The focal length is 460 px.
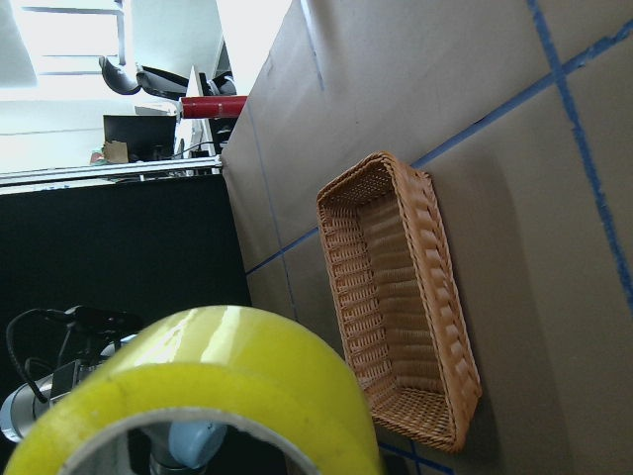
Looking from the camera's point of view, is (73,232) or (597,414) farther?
(73,232)

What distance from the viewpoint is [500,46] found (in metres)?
0.431

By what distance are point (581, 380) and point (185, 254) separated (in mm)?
1210

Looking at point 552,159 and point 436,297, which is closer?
point 552,159

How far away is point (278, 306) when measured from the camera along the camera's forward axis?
3.960ft

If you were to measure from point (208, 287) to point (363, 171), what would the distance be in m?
0.977

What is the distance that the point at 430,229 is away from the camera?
0.519 m

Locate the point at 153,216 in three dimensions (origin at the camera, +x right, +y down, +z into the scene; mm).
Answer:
(-508, -61, 1418)

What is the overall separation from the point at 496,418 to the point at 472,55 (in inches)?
15.53

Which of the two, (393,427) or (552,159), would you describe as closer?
(552,159)

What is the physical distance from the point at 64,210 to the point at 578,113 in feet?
4.453

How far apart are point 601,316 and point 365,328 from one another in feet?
1.202

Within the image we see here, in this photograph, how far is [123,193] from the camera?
1401mm

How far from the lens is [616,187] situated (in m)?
0.352

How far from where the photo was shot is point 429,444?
52.8 centimetres

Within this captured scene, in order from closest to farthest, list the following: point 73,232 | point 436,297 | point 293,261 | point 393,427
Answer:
1. point 436,297
2. point 393,427
3. point 293,261
4. point 73,232

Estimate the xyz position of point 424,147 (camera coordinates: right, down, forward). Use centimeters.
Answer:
(13.0, -10.7, 55.5)

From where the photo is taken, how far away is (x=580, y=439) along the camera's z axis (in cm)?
41.7

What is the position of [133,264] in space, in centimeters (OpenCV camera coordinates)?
(-55.4, 8.6, 137.1)

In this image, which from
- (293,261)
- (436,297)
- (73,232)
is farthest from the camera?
(73,232)

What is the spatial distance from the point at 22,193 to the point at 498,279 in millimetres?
1340

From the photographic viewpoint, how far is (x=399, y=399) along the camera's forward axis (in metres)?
0.645

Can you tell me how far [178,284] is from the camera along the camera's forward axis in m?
1.403
